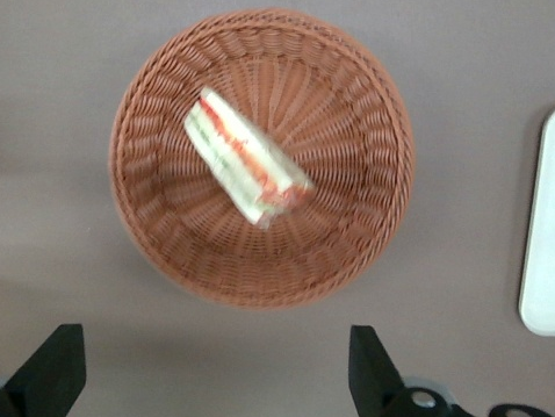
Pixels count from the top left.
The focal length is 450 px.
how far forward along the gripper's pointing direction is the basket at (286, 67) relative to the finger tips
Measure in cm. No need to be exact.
Around 31 cm
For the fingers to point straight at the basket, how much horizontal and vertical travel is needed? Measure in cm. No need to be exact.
Right: 5 cm and up: 12 cm
